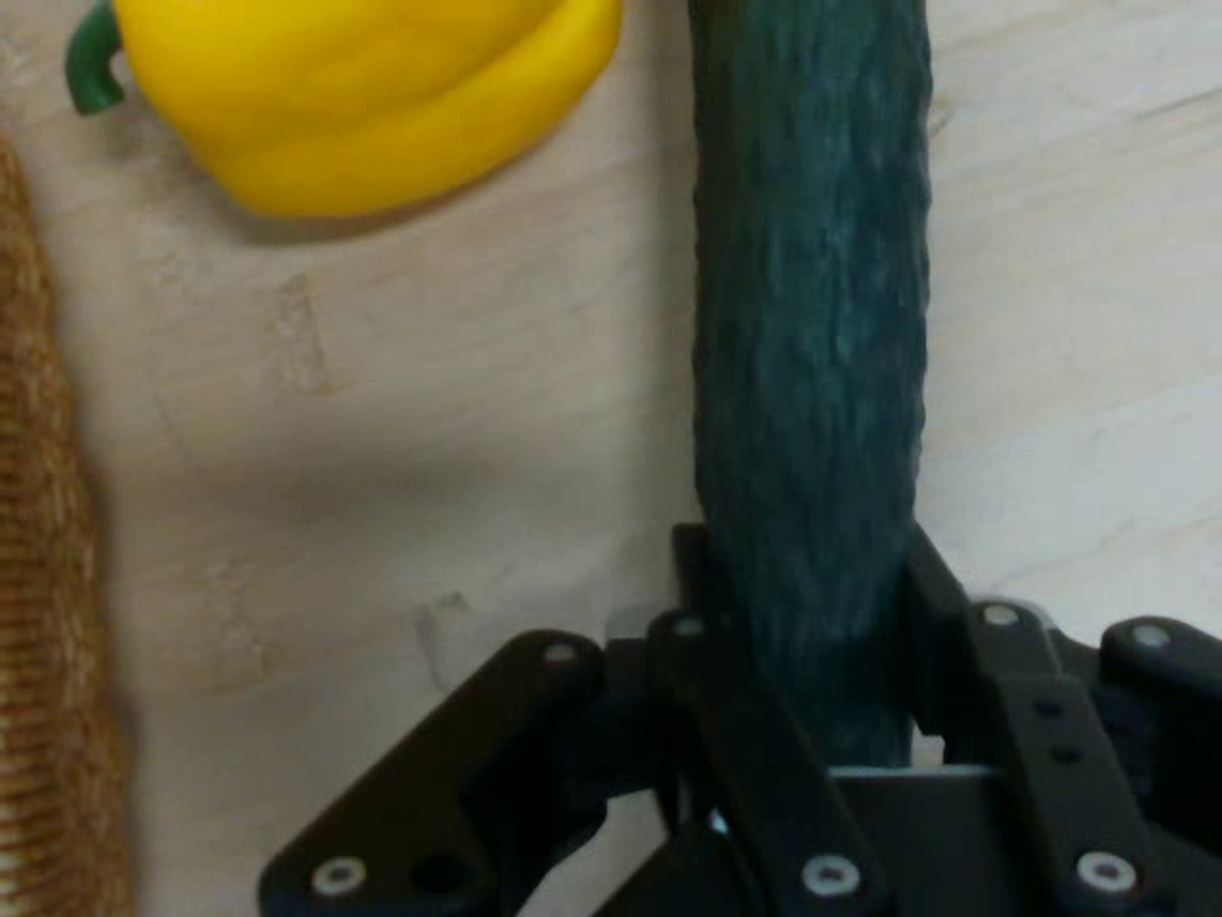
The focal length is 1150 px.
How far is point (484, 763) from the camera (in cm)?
12.1
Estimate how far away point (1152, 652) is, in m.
0.14
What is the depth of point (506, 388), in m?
0.23
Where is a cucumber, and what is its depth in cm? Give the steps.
Pixel: (812, 86)
Edges: (697, 383), (921, 383)
Size in pixels = 921 − 697 = 224 px
Actual size ≈ 3.3 cm
Distance = focal length × actual size ÷ size in pixels = 1150 × 3.3 ÷ 224 = 16.9 cm
